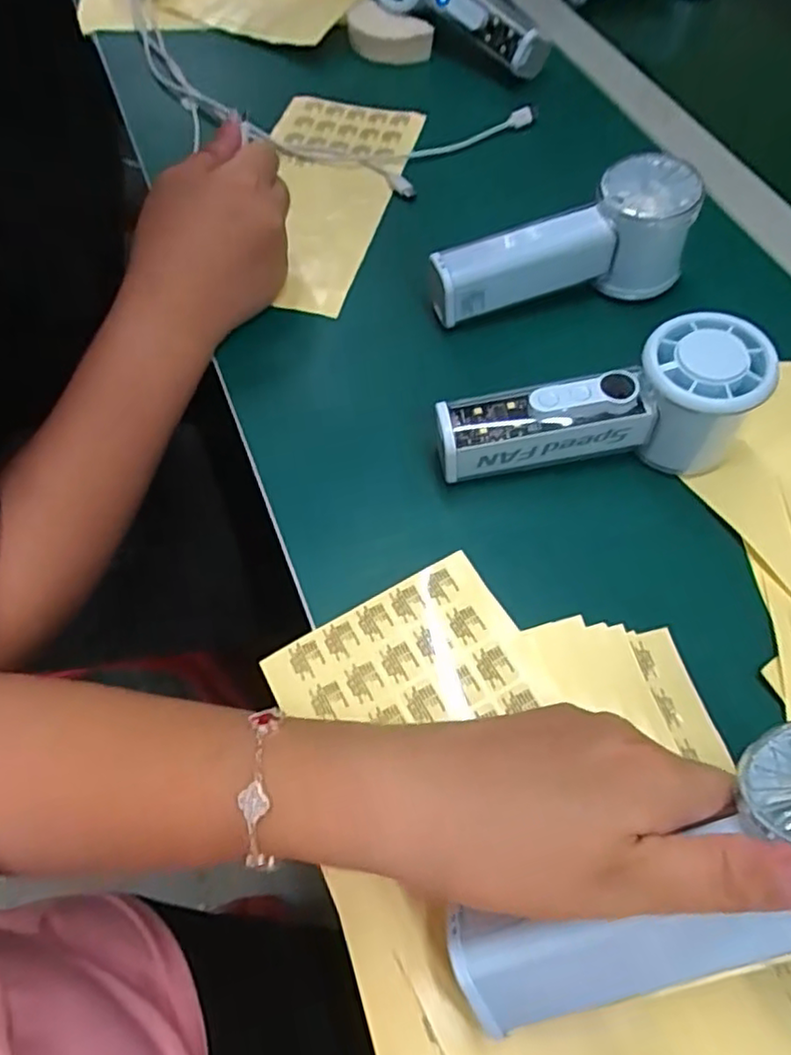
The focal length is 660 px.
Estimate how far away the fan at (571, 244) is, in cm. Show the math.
Endpoints: (438, 321), (704, 190)
Physical span: about 17.0 cm
Apparent span = sqrt((704 - 438)^2 + (321 - 190)^2) = 297 px
Distance from the camera = focal length * physical span / apparent span = 660 * 17.0 / 297 = 37.8 cm
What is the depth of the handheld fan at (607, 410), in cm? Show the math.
Endpoints: (445, 482), (780, 361)
Physical span: about 17.2 cm
Apparent span = sqrt((780 - 445)^2 + (482 - 361)^2) = 356 px
Distance from the camera = focal length * physical span / apparent span = 660 * 17.2 / 356 = 31.9 cm
